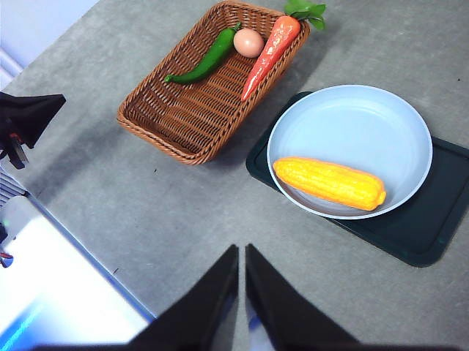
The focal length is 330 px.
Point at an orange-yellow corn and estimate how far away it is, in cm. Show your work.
Location: (330, 183)
Opposite edges: (273, 164), (385, 198)
Size in the image = √((385 − 273)² + (198 − 164)²) = 117 px
Actual size ≈ 13.7 cm
Depth = focal length × actual size ÷ size in the image = 330 × 13.7 ÷ 117 = 38.6 cm
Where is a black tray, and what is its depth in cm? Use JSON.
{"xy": [433, 227], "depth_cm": 37.5}
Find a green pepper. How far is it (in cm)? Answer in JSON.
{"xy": [205, 62], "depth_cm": 55.6}
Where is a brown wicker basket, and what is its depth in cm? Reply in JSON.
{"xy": [182, 124], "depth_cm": 53.8}
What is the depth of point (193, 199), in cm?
47.9
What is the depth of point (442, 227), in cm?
37.2
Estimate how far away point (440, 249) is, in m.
0.36
